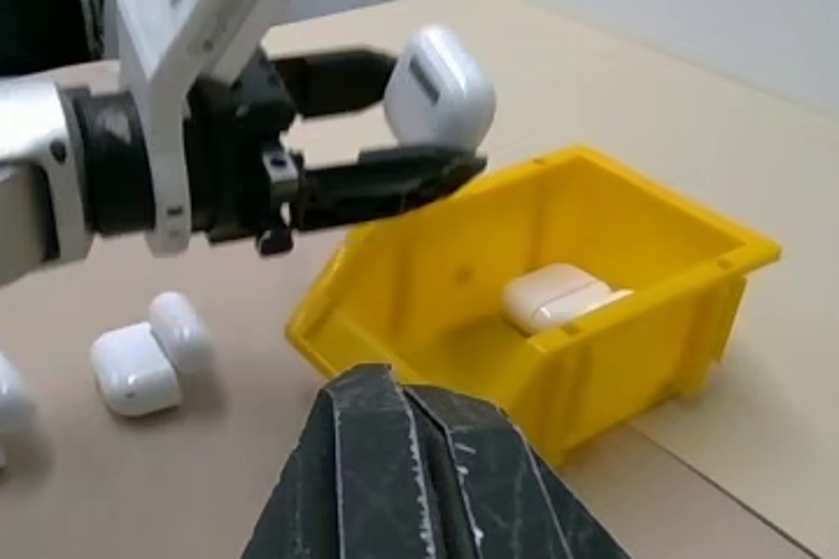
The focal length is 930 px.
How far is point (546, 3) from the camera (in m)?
0.830
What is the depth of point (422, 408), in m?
0.082
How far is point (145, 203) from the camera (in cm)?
30.3
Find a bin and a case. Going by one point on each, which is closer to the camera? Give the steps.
Bin: pixel (422, 294), depth ≈ 41.3 cm
Case: pixel (441, 85), depth ≈ 32.5 cm
Compare the depths: 32.5 < 41.3
Closer: case
